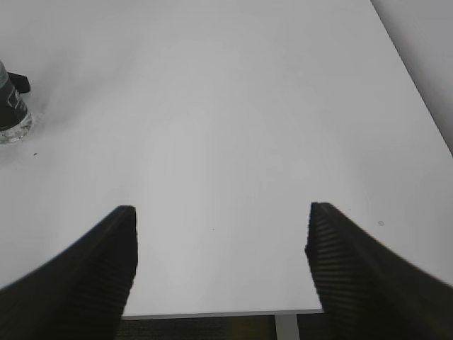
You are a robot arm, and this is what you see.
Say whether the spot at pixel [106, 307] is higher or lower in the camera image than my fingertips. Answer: lower
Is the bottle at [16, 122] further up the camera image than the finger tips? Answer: yes
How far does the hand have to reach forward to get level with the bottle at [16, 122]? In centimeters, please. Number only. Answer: 30.9
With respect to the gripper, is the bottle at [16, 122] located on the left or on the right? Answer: left
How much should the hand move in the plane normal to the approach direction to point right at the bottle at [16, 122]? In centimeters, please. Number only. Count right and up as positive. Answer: -24.5, -6.3
